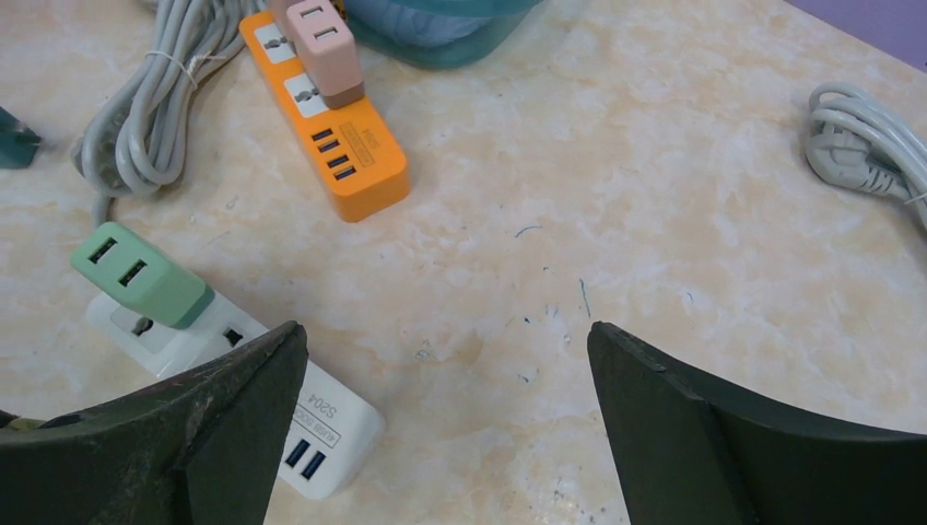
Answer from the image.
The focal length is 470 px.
(1) left or right: the orange power strip position relative to gripper in the image?
Solution: left
(2) On the screen, to get to the orange power strip, which vertical direction does the plug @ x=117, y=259 need to take?
Solution: up
(3) left or right: which way does the orange power strip go to reach the plug?
Solution: left
(4) Moving forward 30 cm, would the gripper's fingertips stop short of the orange power strip? Reply YES or NO.
Solution: NO
(5) Would the fingertips go beyond being level with the plug if the gripper moved 9 cm the way it points? Reply YES or NO.
Solution: YES
